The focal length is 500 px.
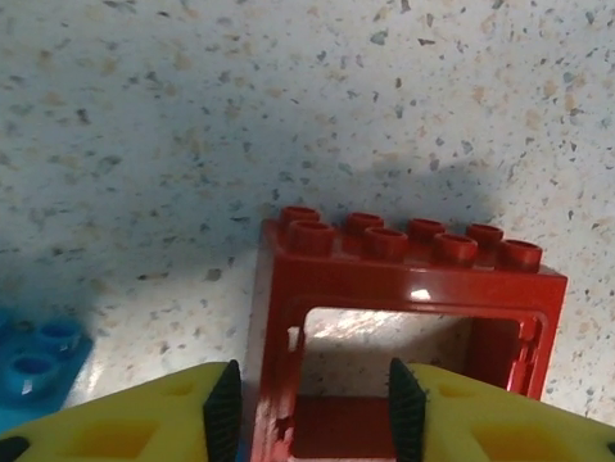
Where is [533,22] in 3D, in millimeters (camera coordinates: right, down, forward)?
(58, -53, 123)

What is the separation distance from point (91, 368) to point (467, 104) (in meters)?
0.12

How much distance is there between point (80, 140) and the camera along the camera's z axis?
0.11 m

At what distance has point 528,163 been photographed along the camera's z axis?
0.435 feet

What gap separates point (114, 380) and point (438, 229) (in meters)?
0.09

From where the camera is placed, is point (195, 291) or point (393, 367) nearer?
point (393, 367)

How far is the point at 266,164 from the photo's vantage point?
12.1 centimetres

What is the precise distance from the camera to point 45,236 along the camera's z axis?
0.383ft

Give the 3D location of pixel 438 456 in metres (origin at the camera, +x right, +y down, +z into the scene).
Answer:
(0.016, 0.028, 0.063)

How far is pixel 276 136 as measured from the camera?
0.394 feet

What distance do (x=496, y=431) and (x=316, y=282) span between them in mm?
41

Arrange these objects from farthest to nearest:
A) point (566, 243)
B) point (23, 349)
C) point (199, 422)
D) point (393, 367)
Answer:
point (566, 243)
point (23, 349)
point (393, 367)
point (199, 422)

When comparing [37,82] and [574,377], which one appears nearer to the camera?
[37,82]

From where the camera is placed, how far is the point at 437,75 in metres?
0.12

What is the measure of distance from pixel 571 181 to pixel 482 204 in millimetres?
27

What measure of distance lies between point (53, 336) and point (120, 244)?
0.03 meters

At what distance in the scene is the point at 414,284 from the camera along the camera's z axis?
0.10 m

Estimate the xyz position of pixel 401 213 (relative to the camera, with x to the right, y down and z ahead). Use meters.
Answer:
(0.024, -0.005, 0.130)

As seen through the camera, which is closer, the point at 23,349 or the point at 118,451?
the point at 118,451

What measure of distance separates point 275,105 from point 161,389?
69 millimetres

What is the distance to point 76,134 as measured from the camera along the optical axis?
4.43 inches

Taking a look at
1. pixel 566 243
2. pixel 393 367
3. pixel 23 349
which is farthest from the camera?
pixel 566 243

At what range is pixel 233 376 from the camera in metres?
0.09
